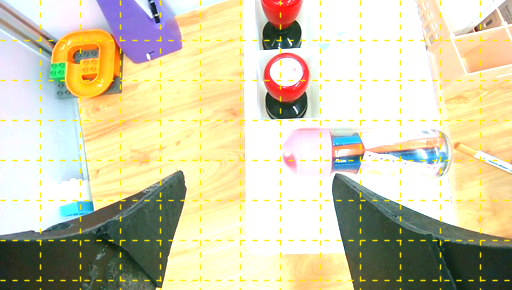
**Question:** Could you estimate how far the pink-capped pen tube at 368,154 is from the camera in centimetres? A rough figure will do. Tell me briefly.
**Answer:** Looks like 21 cm.

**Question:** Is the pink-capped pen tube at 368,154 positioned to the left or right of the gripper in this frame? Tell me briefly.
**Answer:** Right, no doubt.

